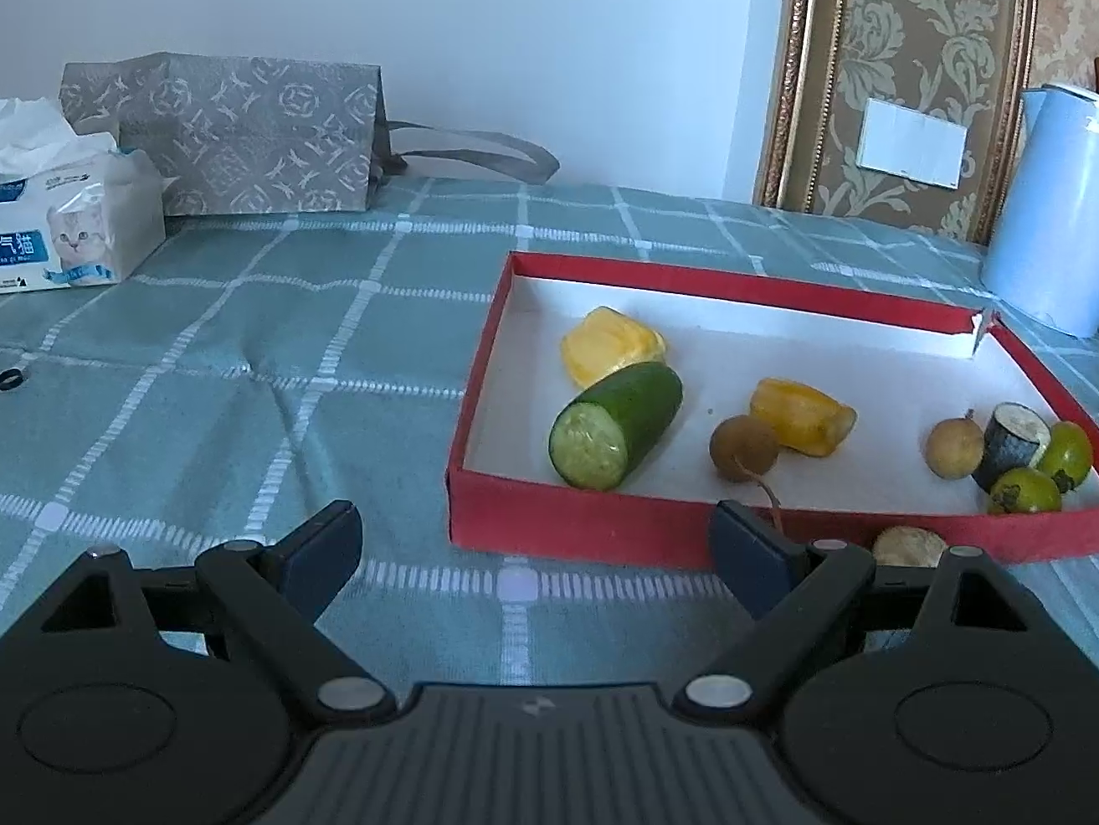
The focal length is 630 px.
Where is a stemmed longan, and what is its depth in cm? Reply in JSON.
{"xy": [744, 445], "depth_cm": 22.6}
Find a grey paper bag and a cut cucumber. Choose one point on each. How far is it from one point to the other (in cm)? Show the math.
Grey paper bag: pixel (233, 146), depth ≈ 43.0 cm
Cut cucumber: pixel (616, 426), depth ≈ 21.1 cm
Offset in the image plane ≈ 32.5 cm
Depth offset = 43.0 - 21.1 = 21.9 cm
Straight-line distance = √(offset in the image plane² + depth offset²) = √(32.5² + 21.9²) = 39.2 cm
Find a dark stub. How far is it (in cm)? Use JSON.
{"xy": [1009, 443], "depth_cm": 22.2}
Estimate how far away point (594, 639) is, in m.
0.173
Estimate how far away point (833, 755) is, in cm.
4.7
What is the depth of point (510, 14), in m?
0.662
